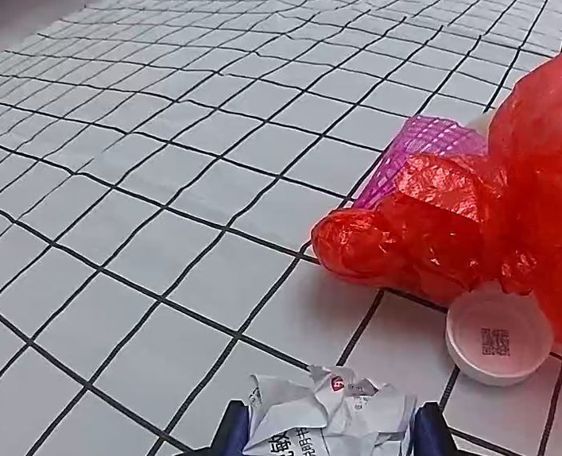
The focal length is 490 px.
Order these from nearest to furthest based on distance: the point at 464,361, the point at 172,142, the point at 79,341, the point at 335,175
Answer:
the point at 464,361 < the point at 79,341 < the point at 335,175 < the point at 172,142

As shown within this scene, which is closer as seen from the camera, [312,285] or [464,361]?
[464,361]

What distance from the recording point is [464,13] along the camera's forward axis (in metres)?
0.485

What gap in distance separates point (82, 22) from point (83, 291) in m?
0.476

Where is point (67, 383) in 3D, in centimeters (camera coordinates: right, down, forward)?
(-8.3, 5.6, 16.7)

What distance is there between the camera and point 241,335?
180 mm

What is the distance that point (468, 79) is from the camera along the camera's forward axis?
13.56 inches

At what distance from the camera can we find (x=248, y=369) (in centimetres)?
16.8

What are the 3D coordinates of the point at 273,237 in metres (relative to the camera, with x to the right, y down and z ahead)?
(-0.003, 0.004, 0.219)

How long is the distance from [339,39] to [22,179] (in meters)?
0.283

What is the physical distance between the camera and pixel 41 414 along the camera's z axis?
6.20 inches

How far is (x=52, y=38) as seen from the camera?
511 mm

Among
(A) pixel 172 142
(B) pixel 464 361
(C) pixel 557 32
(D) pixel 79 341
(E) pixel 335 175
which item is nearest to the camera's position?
(B) pixel 464 361

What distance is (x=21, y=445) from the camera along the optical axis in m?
0.147

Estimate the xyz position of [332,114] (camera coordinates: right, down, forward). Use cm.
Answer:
(3.1, -7.3, 30.2)

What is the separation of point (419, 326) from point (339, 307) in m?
0.032

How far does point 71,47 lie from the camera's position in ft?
1.537

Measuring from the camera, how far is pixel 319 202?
0.236 m

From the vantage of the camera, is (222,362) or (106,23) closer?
(222,362)

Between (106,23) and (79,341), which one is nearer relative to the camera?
(79,341)

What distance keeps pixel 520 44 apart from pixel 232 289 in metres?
0.388

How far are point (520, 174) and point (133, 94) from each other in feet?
0.956

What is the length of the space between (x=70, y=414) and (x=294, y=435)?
0.320 feet
